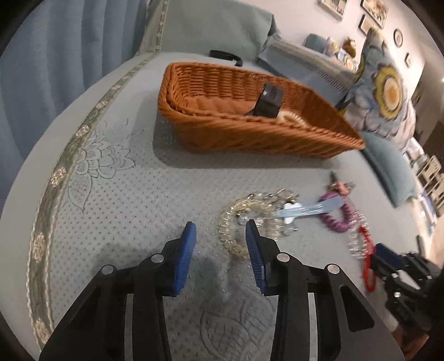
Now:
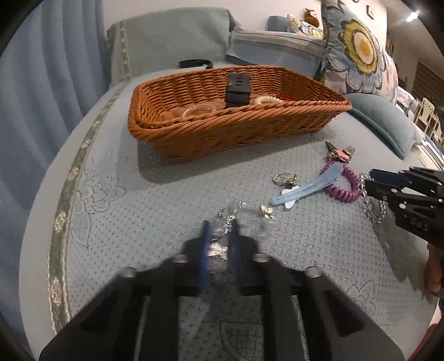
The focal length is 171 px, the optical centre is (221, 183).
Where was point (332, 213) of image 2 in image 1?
[321, 238]
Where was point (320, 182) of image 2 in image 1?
[320, 208]
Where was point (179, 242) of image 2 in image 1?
[179, 228]
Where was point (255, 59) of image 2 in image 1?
[285, 71]
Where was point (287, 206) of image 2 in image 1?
[286, 221]
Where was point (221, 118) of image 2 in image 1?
[250, 124]
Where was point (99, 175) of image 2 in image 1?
[110, 140]
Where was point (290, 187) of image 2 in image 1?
[290, 204]
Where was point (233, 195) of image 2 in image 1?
[239, 197]
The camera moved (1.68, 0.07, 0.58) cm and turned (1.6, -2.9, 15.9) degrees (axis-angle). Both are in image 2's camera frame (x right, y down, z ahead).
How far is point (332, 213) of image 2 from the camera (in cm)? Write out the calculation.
Same point in image 1: (321, 238)
Lens distortion: too large to triangulate
Depth ~ 13.2 cm
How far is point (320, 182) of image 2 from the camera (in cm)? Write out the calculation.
Same point in image 1: (320, 208)
Lens distortion: too large to triangulate
Depth ~ 14.0 cm
